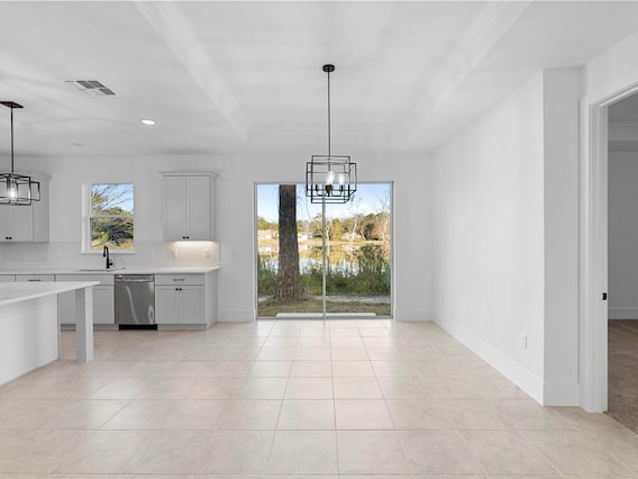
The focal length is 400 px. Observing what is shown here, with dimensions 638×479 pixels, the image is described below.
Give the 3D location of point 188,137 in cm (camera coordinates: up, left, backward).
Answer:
(136, 175, -544)

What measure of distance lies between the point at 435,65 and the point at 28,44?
3.20 m

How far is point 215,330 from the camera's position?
236 inches

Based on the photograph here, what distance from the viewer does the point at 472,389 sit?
3.56 metres

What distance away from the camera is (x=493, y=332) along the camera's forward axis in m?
4.18

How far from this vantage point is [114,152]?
6285 millimetres

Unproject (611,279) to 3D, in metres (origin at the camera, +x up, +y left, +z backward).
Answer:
(-0.64, -4.72, -6.49)

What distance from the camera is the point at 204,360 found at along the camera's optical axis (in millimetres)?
4492

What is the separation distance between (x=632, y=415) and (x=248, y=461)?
284 centimetres

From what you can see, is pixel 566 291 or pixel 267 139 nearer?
pixel 566 291

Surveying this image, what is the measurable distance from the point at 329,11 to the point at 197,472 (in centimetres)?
305

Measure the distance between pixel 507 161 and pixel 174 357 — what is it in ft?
13.5

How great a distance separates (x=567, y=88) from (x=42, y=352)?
18.3 feet

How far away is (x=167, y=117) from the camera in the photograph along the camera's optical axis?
14.9ft

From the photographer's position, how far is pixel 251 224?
6.54 metres

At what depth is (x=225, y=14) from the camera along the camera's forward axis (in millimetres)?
2800

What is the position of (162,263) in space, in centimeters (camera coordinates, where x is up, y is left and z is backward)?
(-39, 252, -652)

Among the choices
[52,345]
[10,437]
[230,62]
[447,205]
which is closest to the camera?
[10,437]

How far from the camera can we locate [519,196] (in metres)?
3.61

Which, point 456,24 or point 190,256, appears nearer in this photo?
point 456,24

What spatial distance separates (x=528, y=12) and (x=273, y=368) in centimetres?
365

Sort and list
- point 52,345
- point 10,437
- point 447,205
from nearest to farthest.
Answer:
point 10,437, point 52,345, point 447,205

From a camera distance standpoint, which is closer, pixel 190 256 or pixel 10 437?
pixel 10 437
